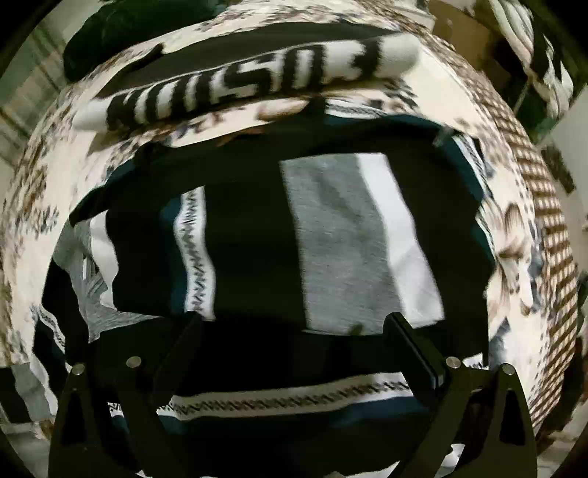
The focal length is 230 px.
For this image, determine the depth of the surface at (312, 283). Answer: Approx. 17.1 cm.
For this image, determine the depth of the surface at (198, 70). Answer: Approx. 22.1 cm.
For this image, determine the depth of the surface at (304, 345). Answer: Approx. 15.7 cm.
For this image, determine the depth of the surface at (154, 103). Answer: Approx. 22.1 cm.
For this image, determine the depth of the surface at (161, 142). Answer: Approx. 23.7 cm.
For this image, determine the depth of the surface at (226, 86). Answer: Approx. 22.2 cm.
